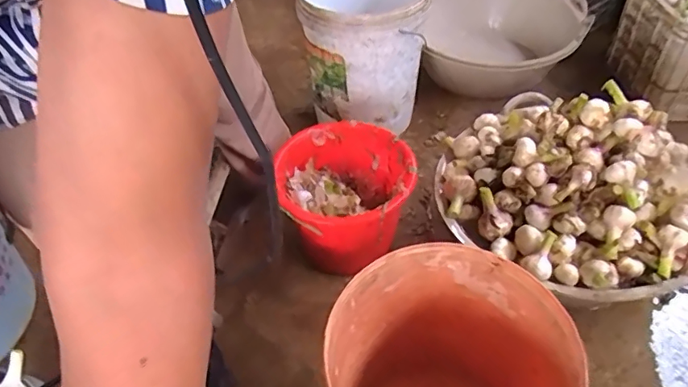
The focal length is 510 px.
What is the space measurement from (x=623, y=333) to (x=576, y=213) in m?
0.26

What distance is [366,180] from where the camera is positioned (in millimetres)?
1155

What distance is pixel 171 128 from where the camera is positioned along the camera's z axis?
0.22 m

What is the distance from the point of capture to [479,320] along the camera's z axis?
0.84m

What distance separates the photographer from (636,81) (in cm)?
156.1

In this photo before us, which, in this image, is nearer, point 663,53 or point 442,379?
point 442,379

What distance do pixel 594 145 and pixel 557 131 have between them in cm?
7.4

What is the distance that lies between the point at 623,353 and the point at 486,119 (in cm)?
55.7

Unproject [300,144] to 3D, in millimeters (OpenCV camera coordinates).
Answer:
(-97, -108, 1133)

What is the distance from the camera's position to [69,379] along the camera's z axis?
0.28 metres

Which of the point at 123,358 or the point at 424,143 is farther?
the point at 424,143

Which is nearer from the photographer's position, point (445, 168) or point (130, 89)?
point (130, 89)

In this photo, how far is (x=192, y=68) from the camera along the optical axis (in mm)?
218

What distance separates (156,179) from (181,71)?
49 mm

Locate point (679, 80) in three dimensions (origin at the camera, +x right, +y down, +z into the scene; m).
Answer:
(0.920, -0.310, 1.408)

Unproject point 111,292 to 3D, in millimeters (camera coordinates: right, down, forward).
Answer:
(-115, 49, 254)

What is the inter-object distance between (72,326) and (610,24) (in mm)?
2019

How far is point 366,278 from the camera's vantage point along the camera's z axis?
0.70m

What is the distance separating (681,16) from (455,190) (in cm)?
80.6

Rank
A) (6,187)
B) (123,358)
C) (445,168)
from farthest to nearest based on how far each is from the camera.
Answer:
1. (445,168)
2. (6,187)
3. (123,358)

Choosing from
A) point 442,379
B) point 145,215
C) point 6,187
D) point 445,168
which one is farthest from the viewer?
point 445,168

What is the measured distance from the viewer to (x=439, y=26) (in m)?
1.99

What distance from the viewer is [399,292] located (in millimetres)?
762
